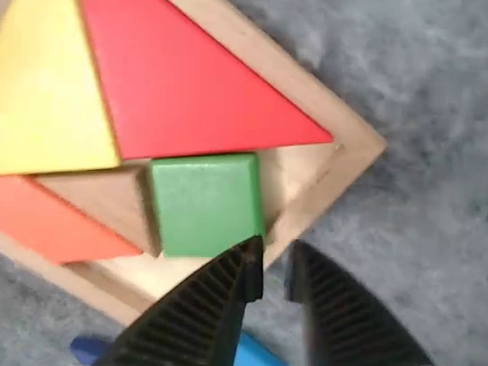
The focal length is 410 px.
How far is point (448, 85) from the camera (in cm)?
13.5
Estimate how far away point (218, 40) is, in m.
0.122
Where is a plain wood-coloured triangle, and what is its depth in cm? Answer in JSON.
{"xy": [103, 199], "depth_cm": 14.4}
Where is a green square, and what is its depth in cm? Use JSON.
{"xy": [208, 205], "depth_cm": 14.1}
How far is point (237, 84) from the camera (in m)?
0.127
